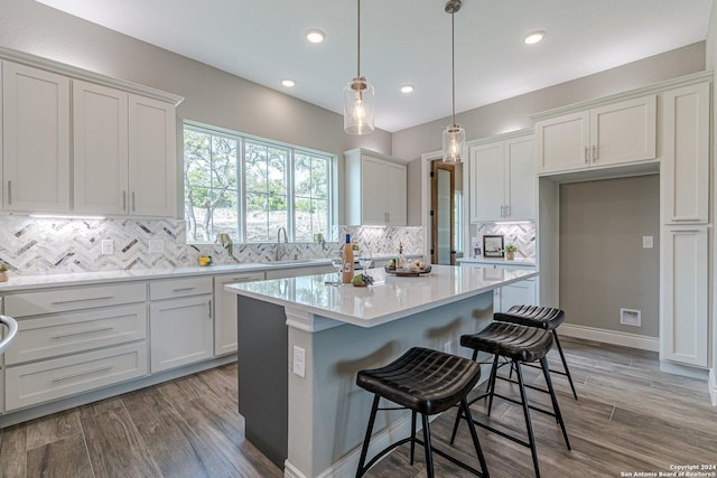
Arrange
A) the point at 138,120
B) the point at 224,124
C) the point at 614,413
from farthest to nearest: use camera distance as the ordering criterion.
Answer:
the point at 224,124
the point at 138,120
the point at 614,413

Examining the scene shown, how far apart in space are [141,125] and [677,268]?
15.9 feet

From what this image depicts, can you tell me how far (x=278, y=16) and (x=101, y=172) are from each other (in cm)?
194

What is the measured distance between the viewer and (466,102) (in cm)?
459

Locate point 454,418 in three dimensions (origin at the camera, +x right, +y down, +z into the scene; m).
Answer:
(0.66, 1.23, 2.28)

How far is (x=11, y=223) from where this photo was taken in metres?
2.55

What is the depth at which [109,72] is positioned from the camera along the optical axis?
295 centimetres

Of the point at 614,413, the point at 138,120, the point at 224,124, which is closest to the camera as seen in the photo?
the point at 614,413

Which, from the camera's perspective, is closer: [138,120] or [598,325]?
[138,120]

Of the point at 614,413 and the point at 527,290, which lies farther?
the point at 527,290

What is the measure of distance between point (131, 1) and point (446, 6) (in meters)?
2.48

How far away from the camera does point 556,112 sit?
11.7 ft

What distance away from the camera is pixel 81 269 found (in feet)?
9.29

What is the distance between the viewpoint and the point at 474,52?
10.9 feet

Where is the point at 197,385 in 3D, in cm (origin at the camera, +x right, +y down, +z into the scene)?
(-136, 124, 280)

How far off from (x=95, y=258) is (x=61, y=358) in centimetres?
92

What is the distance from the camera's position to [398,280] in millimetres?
2324

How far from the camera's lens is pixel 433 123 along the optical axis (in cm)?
534

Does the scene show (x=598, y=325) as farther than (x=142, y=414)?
Yes

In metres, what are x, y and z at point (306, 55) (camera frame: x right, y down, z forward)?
(-0.53, -1.87, 3.38)

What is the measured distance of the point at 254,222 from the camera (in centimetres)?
409

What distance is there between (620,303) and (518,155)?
206cm

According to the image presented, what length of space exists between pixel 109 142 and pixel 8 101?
23.3 inches
